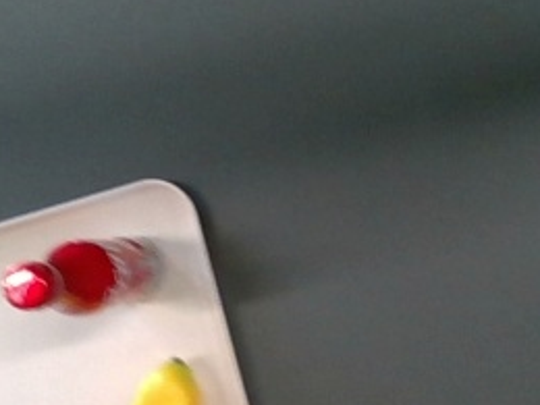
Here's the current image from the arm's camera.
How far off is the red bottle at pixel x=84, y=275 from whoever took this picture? approximately 484 mm
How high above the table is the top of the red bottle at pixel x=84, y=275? approximately 188 mm
